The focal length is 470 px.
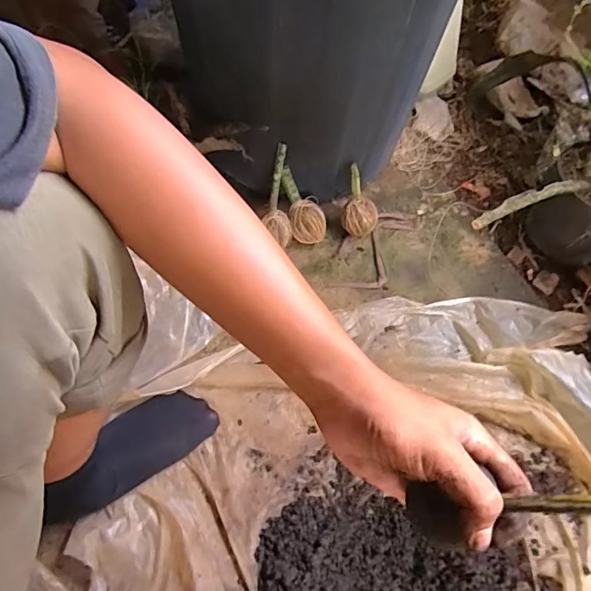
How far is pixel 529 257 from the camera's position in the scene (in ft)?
2.766

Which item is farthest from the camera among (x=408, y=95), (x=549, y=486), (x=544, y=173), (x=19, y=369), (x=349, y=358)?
(x=544, y=173)

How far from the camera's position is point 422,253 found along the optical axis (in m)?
0.823

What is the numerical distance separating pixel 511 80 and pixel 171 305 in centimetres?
89.7

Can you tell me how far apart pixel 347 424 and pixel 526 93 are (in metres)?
1.045

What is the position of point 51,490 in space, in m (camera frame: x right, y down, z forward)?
(-0.257, 0.206, 0.493)

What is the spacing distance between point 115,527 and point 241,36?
0.769m

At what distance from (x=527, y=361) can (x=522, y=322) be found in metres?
0.095

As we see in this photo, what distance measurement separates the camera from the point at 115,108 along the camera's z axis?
0.243 metres

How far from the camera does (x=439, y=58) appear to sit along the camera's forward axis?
93.5 cm

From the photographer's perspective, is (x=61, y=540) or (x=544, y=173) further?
(x=544, y=173)

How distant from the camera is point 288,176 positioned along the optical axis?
0.756 meters

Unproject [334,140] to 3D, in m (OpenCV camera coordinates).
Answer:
(0.062, -0.244, 0.736)

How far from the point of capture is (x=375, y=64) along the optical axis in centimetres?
64.8

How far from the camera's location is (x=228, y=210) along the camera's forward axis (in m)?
0.259

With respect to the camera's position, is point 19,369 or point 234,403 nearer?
point 19,369

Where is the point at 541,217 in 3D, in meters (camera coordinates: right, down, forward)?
(0.457, -0.144, 0.867)

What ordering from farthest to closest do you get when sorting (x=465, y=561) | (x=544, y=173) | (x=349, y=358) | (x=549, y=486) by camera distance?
(x=544, y=173) → (x=549, y=486) → (x=465, y=561) → (x=349, y=358)

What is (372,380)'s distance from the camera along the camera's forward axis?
27.6 cm

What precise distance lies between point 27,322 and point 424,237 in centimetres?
72.1

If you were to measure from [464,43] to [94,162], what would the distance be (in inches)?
47.09

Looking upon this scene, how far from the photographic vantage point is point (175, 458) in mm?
620

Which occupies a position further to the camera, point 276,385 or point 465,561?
point 276,385
